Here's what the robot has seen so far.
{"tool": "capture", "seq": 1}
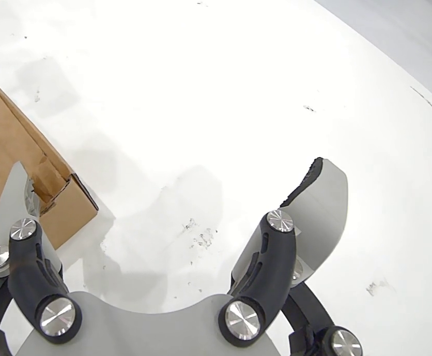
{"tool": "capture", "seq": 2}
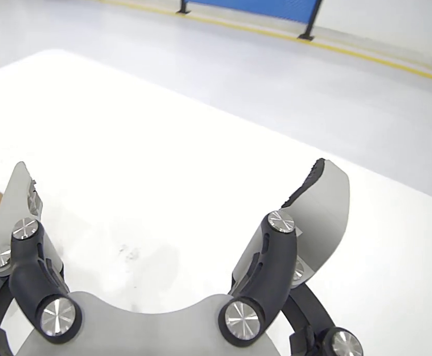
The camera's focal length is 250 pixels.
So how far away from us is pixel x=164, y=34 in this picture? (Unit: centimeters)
roughly 226.7 cm
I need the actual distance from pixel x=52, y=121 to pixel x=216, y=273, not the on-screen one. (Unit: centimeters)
roughly 38.2 cm
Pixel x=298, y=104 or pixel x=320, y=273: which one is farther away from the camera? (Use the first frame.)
pixel x=298, y=104
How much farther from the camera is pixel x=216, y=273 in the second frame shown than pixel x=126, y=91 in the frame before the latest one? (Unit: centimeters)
6.8 cm
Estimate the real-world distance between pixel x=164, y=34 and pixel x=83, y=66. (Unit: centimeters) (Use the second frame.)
roughly 206.4 cm
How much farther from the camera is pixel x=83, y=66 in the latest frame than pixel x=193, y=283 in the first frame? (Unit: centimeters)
35.4 cm
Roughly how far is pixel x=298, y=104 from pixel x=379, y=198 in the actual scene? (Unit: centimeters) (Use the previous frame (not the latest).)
roughly 11.0 cm
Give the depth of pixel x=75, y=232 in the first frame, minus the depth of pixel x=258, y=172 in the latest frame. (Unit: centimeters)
-22.4 cm
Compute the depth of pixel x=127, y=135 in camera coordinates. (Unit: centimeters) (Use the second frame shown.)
roughly 40.5 cm
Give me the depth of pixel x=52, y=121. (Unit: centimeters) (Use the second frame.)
roughly 40.3 cm
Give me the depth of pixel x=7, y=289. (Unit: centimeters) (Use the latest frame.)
roughly 7.6 cm
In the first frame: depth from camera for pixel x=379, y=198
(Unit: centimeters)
roughly 24.7 cm
